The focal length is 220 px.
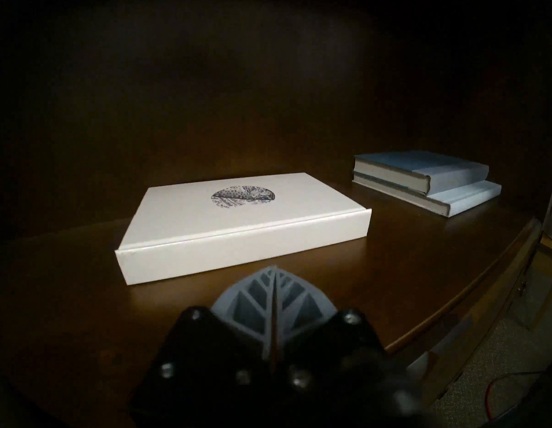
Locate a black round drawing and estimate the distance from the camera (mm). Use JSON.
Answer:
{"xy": [243, 197], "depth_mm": 259}

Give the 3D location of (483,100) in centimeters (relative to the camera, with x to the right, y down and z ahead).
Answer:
(42.0, -22.7, 35.7)

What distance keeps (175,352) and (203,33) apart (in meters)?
0.34

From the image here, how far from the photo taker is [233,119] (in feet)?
1.01

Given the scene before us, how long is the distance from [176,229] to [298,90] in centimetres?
28.0

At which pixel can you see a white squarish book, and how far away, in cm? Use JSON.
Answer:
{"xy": [476, 198], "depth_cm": 31.0}

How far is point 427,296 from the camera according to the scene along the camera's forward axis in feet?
0.52

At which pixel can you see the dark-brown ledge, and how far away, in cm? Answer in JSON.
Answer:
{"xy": [330, 252], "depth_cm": 21.4}

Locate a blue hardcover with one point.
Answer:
(424, 164)

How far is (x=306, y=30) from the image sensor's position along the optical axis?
301mm

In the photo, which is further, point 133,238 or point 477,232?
point 477,232

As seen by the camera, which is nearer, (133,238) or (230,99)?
(133,238)

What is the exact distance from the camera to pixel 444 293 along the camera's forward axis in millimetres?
158

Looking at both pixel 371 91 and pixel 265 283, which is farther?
pixel 371 91

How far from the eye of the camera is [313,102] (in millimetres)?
350

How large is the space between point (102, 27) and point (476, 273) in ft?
1.57

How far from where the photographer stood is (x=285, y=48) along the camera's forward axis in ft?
0.98

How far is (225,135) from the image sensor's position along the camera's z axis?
1.023 ft

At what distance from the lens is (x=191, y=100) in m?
0.28

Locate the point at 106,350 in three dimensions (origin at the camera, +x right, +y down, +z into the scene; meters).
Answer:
(-0.104, 0.084, 0.115)

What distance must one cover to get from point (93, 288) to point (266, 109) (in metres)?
0.30
